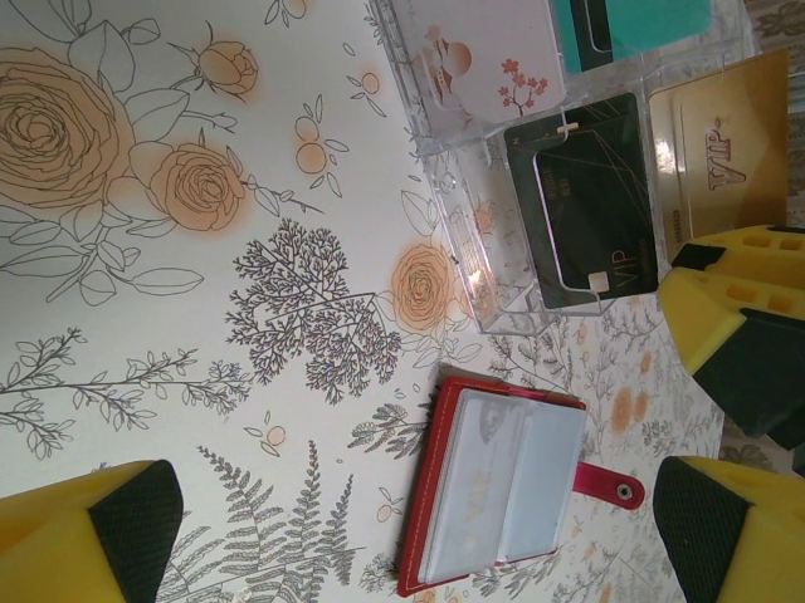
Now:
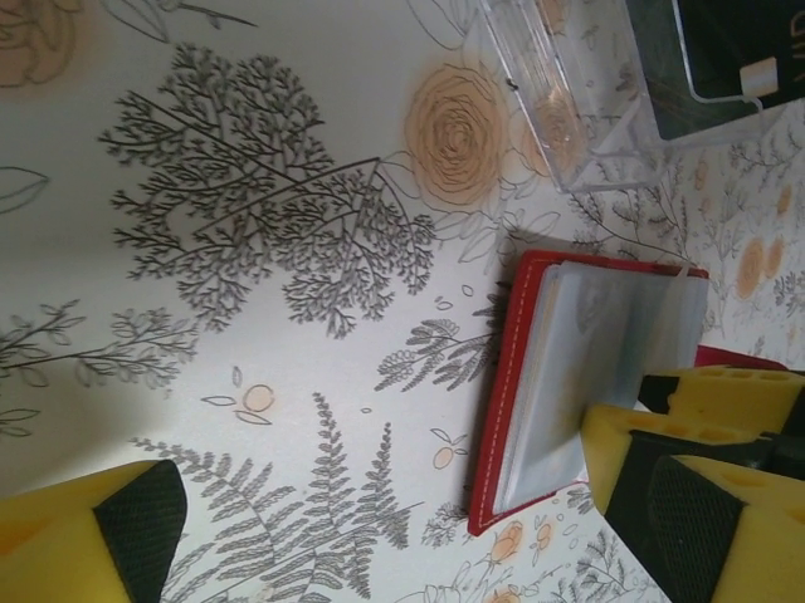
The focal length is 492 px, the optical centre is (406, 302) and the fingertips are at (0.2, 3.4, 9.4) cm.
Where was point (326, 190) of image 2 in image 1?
[342, 307]
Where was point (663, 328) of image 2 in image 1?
[552, 443]
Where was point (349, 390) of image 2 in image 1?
[331, 443]
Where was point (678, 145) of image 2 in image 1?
[556, 311]
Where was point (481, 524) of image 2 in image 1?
[407, 587]
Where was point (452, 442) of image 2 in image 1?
[392, 502]
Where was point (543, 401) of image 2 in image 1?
[456, 493]
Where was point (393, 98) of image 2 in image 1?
[388, 259]
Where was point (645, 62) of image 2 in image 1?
[535, 259]
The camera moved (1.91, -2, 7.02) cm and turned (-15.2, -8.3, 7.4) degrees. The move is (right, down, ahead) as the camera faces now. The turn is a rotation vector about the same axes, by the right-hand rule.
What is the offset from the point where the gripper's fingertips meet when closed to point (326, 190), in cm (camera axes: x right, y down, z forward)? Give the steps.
In image 1: (342, 307)
Lens distortion: small
Corrected for the turn = (342, 307) rotated by (15.2, 8.3, -7.4) degrees = (406, 178)
Parallax in x = 406 - 326 = 80 px
Pixels from centre = 406 - 406 = 0 px
Depth = (focal length × move right - pixels from centre × move ahead) / parallax = (492 × 1.91 - 0 × 7.02) / 80 = (939.72 - 0) / 80 = 939.72 / 80 = 11.7 cm
Right of the camera = (x - centre x) × depth / focal length = (326 - 406) × 11.7 / 492 = -1.9 cm
Down from the camera = (y - centre y) × depth / focal length = (190 - 302) × 11.7 / 492 = -2.7 cm
Offset = (right, down, depth) - fingertips = (-1.9, -2.7, 11.7) - (0.2, 3.4, 9.4) = (-2.1, -6.1, 2.3) cm
Between the fingers? no
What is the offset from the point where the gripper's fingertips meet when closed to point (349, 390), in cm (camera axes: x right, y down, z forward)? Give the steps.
In image 1: (331, 443)
Lens distortion: small
Corrected for the turn = (331, 443) rotated by (15.2, 8.3, -7.4) degrees = (414, 312)
Parallax in y = 312 - 390 = -78 px
Pixels from centre = 312 - 302 = 10 px
Depth = (focal length × move down - pixels from centre × move ahead) / parallax = (492 × (-2) - 10 × 7.02) / (-78) = (-984 - 70.2) / (-78) = -1054.2 / (-78) = 13.5 cm
Right of the camera = (x - centre x) × depth / focal length = (349 - 406) × 13.5 / 492 = -1.6 cm
Down from the camera = (y - centre y) × depth / focal length = (390 - 302) × 13.5 / 492 = 2.4 cm
Offset = (right, down, depth) - fingertips = (-1.6, 2.4, 13.5) - (0.2, 3.4, 9.4) = (-1.8, -1.0, 4.1) cm
Between the fingers? no
